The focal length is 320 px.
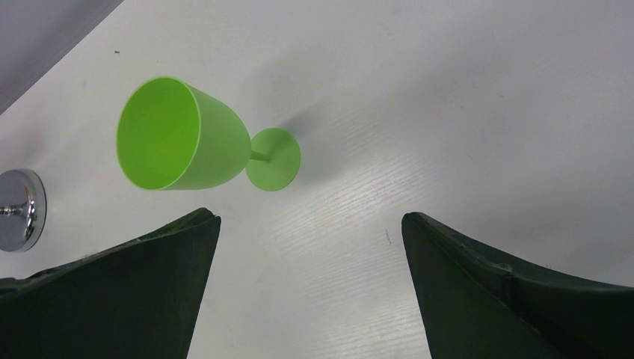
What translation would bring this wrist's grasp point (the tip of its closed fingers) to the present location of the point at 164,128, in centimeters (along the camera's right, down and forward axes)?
(-12.3, -6.0, 11.9)

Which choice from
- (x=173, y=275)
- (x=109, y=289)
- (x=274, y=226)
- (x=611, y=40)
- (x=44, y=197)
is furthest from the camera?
(x=44, y=197)

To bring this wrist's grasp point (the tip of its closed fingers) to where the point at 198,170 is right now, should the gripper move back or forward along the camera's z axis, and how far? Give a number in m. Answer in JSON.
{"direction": "forward", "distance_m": 0.077}

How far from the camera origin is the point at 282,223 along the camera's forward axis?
0.37 m

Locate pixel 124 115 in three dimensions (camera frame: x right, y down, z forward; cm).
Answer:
(-14.5, -4.8, 24.4)

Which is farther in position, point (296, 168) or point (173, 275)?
point (296, 168)

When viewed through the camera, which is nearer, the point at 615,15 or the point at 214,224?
the point at 214,224

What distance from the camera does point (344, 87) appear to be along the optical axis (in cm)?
35.4

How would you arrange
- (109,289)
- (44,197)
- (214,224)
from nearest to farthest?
(109,289) → (214,224) → (44,197)

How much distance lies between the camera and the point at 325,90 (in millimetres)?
362

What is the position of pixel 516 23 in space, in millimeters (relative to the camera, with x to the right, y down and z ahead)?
(185, -142, 293)

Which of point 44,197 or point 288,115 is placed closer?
point 288,115

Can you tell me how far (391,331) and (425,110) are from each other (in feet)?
0.73

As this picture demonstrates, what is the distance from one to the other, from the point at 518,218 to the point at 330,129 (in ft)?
0.66

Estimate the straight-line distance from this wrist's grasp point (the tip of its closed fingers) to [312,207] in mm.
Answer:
211

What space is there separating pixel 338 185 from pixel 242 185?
0.12 metres

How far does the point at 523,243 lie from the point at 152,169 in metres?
0.32

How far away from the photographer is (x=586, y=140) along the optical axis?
0.27 metres

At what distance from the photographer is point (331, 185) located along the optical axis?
353mm

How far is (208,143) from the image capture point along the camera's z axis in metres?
0.22

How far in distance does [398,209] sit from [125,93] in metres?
0.44

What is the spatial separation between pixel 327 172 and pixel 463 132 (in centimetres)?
14.1

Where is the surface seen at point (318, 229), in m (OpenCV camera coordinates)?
(0.004, 0.057, 0.355)

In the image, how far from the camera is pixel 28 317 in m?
0.05

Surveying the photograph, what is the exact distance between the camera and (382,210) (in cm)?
33.0

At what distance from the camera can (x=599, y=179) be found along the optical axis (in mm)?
264

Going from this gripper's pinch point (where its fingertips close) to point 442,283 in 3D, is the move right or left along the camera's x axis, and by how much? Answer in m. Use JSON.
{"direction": "right", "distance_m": 0.044}
